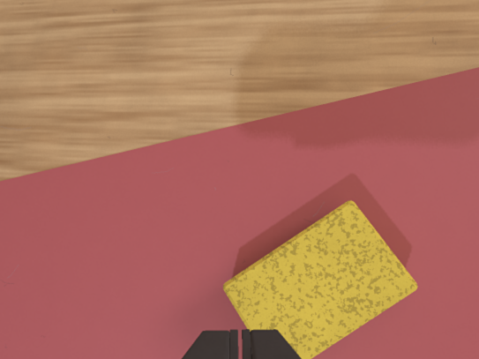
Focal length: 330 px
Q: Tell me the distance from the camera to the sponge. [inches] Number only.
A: 7.0
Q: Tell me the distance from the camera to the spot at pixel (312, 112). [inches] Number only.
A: 8.9
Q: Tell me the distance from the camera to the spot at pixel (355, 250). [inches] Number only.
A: 7.0
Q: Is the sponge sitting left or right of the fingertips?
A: right
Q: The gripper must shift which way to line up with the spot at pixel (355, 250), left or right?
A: right
